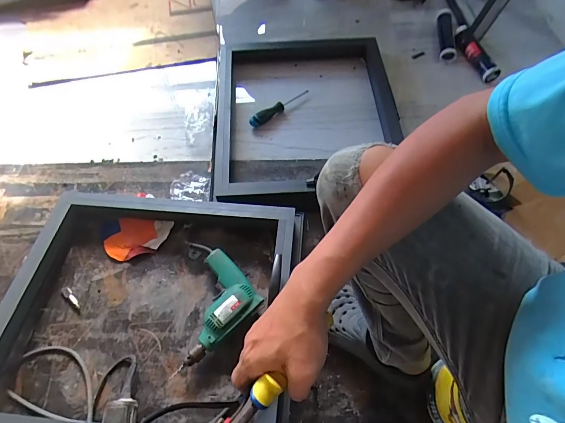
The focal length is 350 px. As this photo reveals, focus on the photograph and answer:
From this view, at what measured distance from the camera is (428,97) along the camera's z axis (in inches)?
41.93

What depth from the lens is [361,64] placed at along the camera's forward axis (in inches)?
43.36

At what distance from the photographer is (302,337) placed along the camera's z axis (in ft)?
1.026

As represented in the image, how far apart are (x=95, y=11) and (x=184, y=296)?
1192mm

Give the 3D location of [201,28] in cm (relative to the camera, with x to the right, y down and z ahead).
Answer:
(-28.3, -63.7, 122.4)

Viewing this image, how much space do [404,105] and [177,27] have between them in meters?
0.817

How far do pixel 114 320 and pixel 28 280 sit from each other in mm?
220

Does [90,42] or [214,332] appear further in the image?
[90,42]

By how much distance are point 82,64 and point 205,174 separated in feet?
2.183

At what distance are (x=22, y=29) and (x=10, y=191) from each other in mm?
756

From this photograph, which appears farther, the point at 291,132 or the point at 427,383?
the point at 291,132

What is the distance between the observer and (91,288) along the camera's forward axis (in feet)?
2.527

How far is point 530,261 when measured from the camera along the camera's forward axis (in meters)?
0.399

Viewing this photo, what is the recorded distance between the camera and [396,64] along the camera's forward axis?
1.145 metres

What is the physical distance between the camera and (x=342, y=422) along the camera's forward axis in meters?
0.656

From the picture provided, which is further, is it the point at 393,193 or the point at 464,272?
the point at 464,272

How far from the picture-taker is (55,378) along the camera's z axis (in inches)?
27.02

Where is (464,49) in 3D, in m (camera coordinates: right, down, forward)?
(0.556, -0.495, 1.074)

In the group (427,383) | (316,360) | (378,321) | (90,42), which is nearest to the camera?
(316,360)

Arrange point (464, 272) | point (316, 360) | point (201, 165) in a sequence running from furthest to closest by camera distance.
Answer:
point (201, 165)
point (464, 272)
point (316, 360)

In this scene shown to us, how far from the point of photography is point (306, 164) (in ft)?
3.055

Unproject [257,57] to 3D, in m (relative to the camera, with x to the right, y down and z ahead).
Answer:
(-0.078, -0.486, 1.104)

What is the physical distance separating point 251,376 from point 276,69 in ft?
3.182
